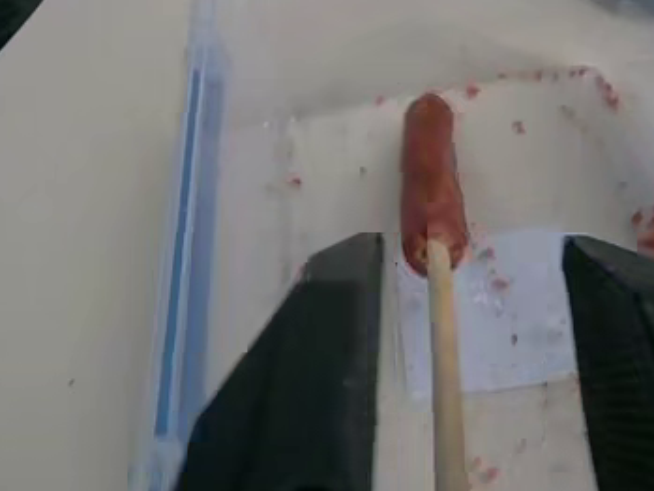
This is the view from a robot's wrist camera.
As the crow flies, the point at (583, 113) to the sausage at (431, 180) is 9.7 cm.
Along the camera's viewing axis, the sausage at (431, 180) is 18.7 cm out.
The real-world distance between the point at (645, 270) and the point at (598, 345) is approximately 1.0 cm.
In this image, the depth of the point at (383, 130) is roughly 27.0 cm.
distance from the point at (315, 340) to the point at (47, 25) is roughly 35.6 cm
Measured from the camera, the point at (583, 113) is 25.3 cm away.
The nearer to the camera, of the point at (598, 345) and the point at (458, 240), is the point at (598, 345).
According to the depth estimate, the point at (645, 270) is 7.6 cm from the camera.
